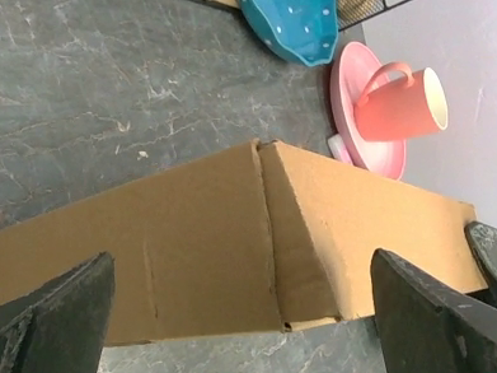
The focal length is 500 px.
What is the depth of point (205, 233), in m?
0.17
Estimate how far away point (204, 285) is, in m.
0.17
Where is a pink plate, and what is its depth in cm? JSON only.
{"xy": [381, 157], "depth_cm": 69.3}
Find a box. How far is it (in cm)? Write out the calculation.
Position in the image: (254, 237)
Edge pixels: (224, 151), (239, 333)
Size in the image = √((239 - 224)² + (333 - 151)²) = 183 px
True size ≈ 6.0 cm
Distance from the camera = focal length × true size / size in the image = 500 × 6.0 / 183 = 16.4 cm
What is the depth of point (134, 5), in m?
0.39
